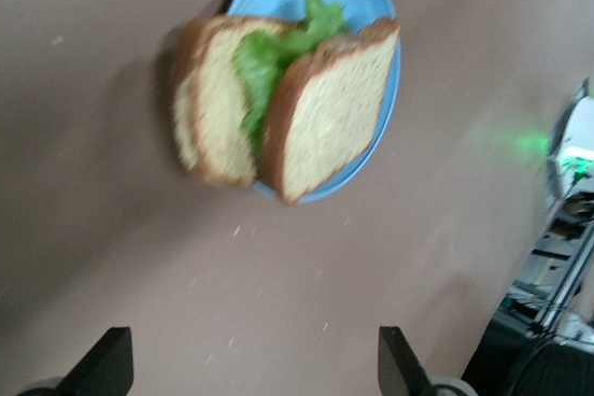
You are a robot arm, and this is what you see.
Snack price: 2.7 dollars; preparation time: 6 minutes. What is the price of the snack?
2.7 dollars
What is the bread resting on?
a blue plate
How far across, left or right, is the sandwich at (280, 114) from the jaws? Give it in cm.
0.8 centimetres to the right
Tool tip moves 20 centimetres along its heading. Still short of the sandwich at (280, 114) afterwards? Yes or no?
no
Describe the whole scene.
Bread slices with a green leaf between them sit on a blue plate near the top of a brownish, scuffed surface. Two black gripper fingers reach in from the bottom edge. On the right there is some equipment with a glowing green light.
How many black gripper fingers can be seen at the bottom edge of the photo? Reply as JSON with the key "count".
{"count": 2}
